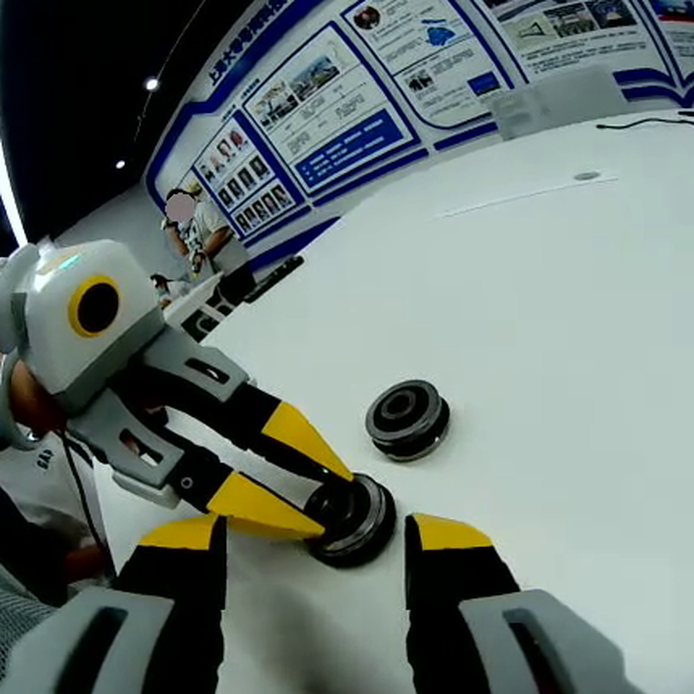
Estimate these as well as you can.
The small metal wheel @ [408, 419] has a depth from the camera of 157 millimeters.
The real width of the small metal wheel @ [408, 419] is roughly 40 millimeters.
